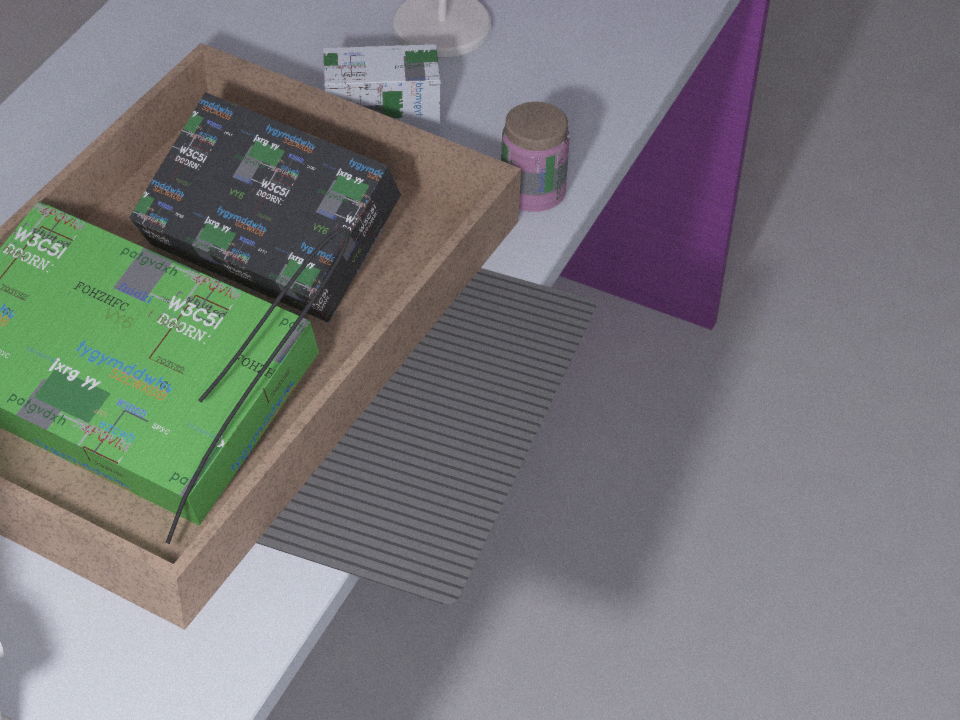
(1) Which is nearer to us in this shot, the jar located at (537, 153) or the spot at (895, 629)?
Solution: The jar located at (537, 153).
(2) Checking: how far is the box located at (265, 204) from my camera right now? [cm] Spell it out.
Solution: One hundred eighty-seven centimetres.
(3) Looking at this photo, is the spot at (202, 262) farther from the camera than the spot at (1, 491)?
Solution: Yes.
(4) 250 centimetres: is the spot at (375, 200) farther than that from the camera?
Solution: No.
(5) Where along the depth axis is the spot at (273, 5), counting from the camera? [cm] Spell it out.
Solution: Two hundred twenty-four centimetres.
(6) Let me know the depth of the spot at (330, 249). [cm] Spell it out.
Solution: One hundred eighty-four centimetres.
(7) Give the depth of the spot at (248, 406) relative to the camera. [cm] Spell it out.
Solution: One hundred seventy-one centimetres.
